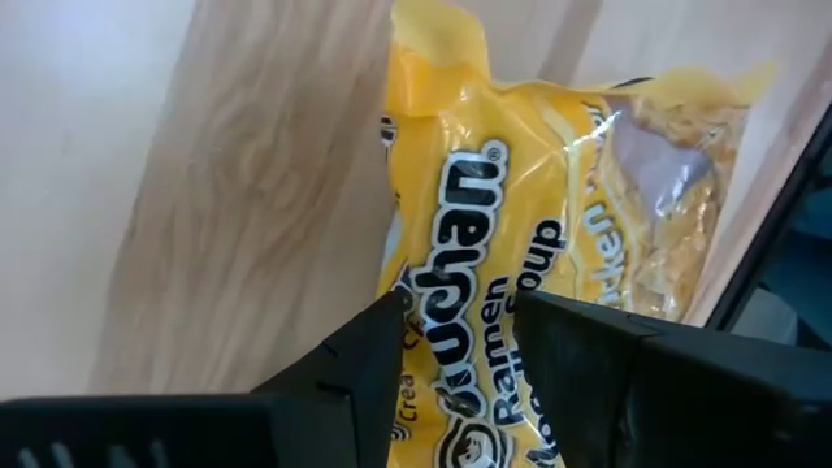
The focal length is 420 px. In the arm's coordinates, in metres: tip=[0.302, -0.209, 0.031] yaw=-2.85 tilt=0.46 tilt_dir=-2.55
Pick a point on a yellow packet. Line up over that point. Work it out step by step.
Yellow packet: at (521, 247)
Where the gripper would land: (459, 311)
Error right in the image ≈ 0.009 m
Error up in the image ≈ 0.019 m
Image right, in the arm's axes = (cos(yaw), sin(yaw)) = (cos(-2.85), sin(-2.85)) = (-0.958, -0.287)
Image up, in the arm's axes = (-sin(yaw), cos(yaw)) = (0.287, -0.958)
Move = error right · image right + error up · image up = 0.009 · (-0.958, -0.287) + 0.019 · (0.287, -0.958) = (-0.003, -0.021) m
New position = tip + move = (0.302, -0.209) + (-0.003, -0.021) = (0.299, -0.230) m
Length of the move = √((-0.003)² + (-0.021)²) = 0.021 m
Already lined up (within 0.02 m)? 0.021 ≥ 0.02, so no
